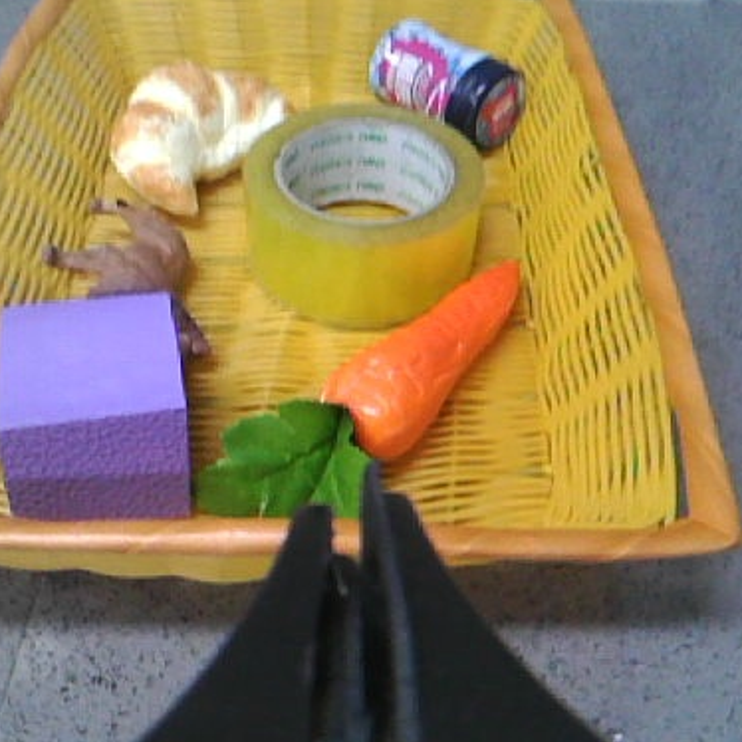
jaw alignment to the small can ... 1.6 in to the right, then 0.2 in up
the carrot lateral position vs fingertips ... 0.6 in to the right
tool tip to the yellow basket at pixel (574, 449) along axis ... 9.0 in
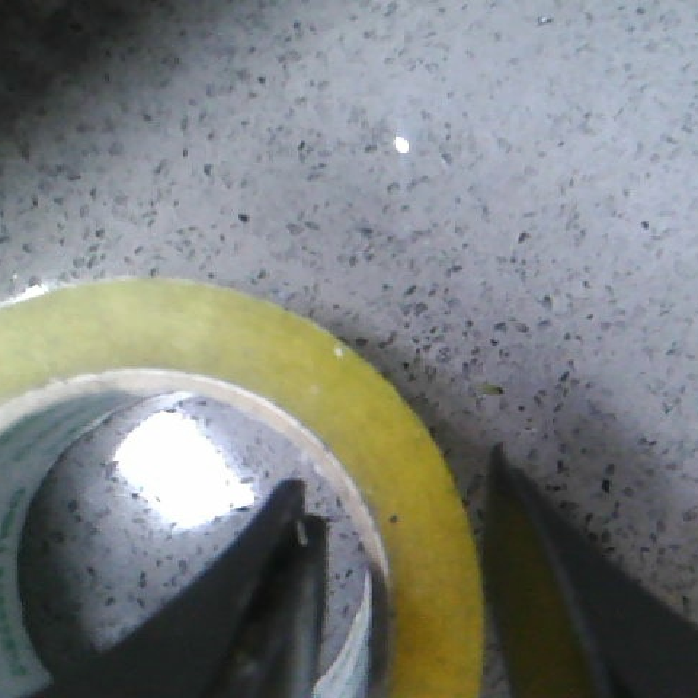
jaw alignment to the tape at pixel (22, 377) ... 2.4 in to the left, then 0.9 in up
